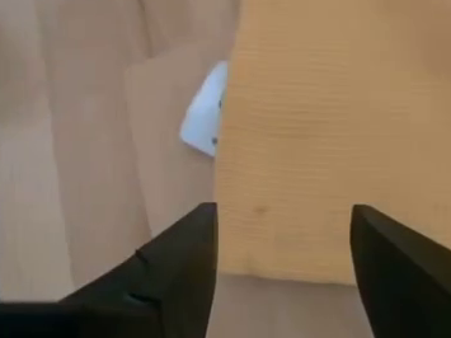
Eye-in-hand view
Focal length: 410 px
1. What's the biggest dimension of the white tag?
approximately 1.6 in
